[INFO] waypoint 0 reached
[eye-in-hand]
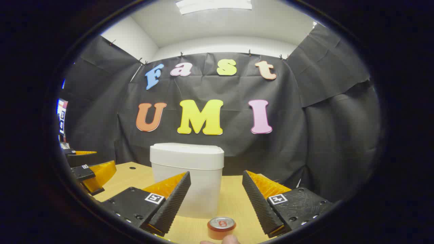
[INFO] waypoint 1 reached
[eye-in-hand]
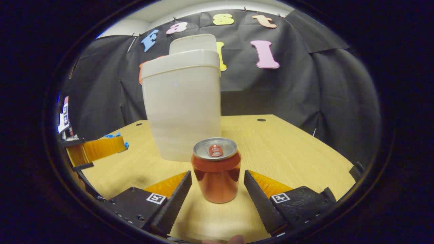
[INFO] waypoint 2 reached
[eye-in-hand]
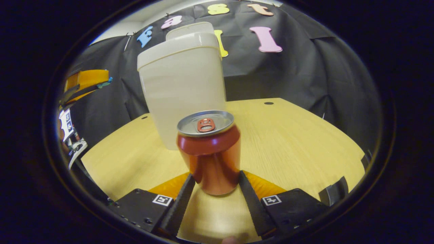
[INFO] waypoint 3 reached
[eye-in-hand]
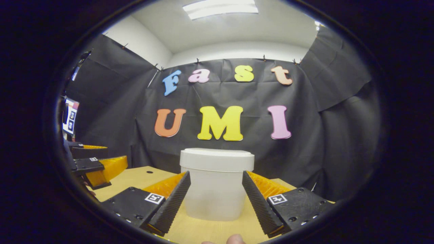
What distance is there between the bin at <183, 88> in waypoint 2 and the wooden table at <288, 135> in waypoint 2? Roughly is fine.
28 cm
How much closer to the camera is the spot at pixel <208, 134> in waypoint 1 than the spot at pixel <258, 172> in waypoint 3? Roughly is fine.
44 cm
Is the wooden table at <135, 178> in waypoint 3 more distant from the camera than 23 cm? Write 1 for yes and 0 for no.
1
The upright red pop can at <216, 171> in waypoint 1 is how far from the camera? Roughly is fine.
11 cm
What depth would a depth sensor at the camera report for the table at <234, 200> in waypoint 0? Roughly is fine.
38 cm
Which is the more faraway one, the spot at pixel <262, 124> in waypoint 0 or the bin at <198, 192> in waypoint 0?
the spot at pixel <262, 124> in waypoint 0
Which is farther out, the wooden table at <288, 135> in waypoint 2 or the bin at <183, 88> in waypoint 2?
the wooden table
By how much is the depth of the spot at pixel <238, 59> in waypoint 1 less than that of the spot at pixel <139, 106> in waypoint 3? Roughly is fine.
34 cm
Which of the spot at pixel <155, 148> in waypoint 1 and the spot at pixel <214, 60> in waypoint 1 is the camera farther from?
the spot at pixel <155, 148> in waypoint 1
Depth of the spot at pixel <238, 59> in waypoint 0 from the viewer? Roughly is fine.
91 cm
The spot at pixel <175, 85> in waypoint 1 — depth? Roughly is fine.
20 cm
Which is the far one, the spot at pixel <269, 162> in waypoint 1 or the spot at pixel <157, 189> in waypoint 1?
the spot at pixel <269, 162> in waypoint 1
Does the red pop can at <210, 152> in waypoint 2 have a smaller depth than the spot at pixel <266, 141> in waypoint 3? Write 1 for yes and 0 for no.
1
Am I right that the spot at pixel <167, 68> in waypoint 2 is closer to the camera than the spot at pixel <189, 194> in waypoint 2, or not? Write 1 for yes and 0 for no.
0
